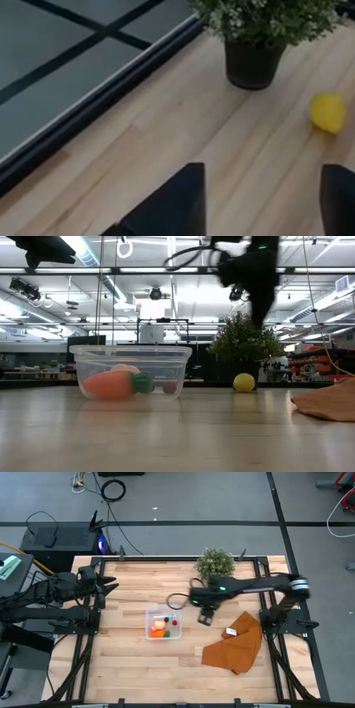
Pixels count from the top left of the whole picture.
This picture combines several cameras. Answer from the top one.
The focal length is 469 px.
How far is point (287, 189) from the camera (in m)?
0.500
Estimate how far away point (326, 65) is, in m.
0.691
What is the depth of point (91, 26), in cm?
237.8
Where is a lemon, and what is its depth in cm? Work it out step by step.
Pixel: (329, 112)
Opposite edges: (327, 92), (327, 133)
Apparent span = 133 - 92 = 41 px
Actual span ≈ 5.0 cm
Distance = focal length · actual span / apparent span = 469 · 5.0 / 41 = 57.2 cm
